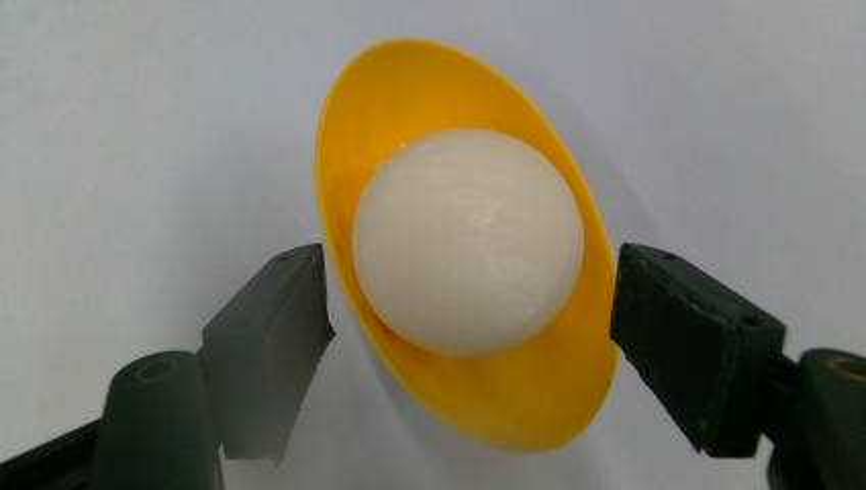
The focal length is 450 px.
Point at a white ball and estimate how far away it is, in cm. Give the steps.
Location: (468, 250)
Edges: (352, 241), (583, 241)
Size in the image = 583 − 352 = 231 px
True size ≈ 6.5 cm
Depth = focal length × true size ÷ size in the image = 450 × 6.5 ÷ 231 = 12.7 cm
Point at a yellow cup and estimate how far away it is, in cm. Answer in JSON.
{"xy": [511, 409], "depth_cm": 12.8}
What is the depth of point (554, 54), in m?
0.197
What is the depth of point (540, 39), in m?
0.199
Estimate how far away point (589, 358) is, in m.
0.125
